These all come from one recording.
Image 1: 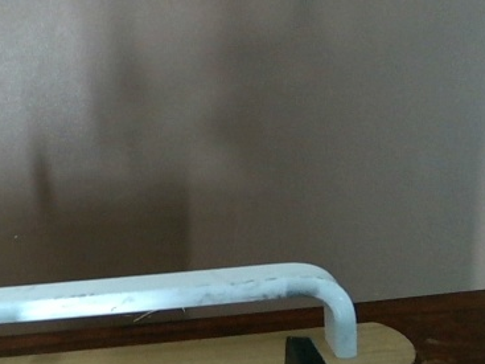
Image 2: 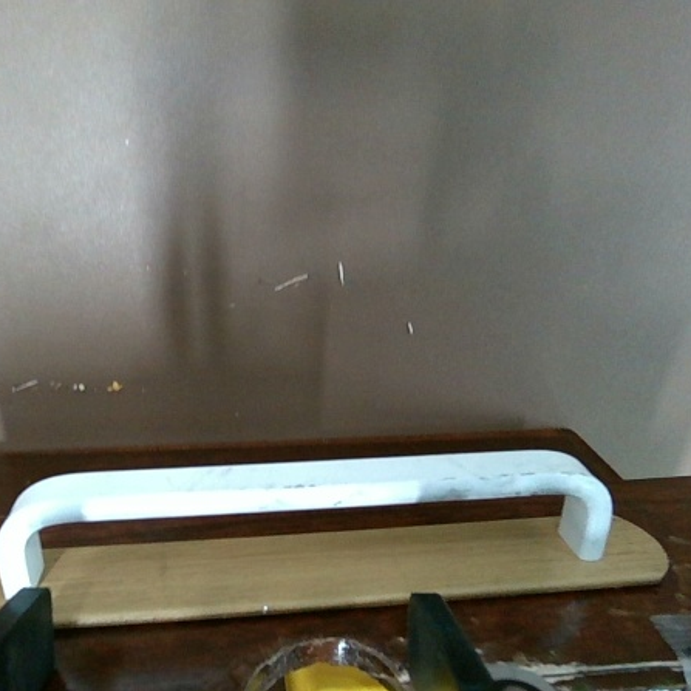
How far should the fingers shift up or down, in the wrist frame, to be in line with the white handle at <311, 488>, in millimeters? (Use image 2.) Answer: 36 mm up
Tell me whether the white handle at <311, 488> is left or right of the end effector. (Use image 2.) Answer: right
